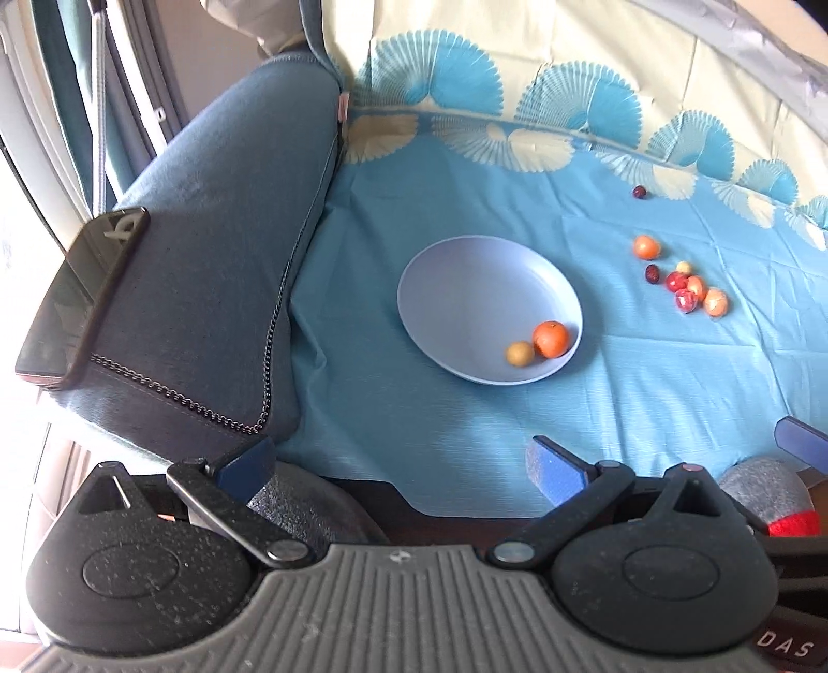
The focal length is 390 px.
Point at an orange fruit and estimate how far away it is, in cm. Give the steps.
Location: (550, 337)
Edge pixels: (543, 322), (560, 356)
Size in the image = sqrt((560 - 543)**2 + (356 - 322)**2) = 38 px
Physical size ~ 3.8 cm
Distance = focal length * physical size / size in the image = 390 * 3.8 / 38 = 39.0 cm
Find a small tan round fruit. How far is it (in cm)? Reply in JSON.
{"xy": [521, 351], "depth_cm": 36.3}
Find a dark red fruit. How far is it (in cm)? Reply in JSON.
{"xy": [651, 272], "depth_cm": 43.8}
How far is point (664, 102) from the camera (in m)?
0.519
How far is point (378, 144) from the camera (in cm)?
61.2
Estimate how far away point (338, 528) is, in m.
0.231
